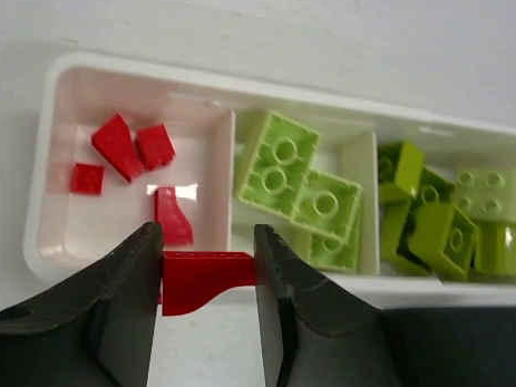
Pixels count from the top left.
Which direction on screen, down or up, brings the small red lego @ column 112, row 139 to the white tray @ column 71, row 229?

down

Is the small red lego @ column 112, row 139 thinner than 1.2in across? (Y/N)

Y.

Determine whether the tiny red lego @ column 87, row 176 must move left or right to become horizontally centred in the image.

right

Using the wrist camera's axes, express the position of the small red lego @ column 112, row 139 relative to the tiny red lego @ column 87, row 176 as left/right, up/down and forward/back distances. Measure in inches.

0.6 to the right; 0.8 up; 0.2 back

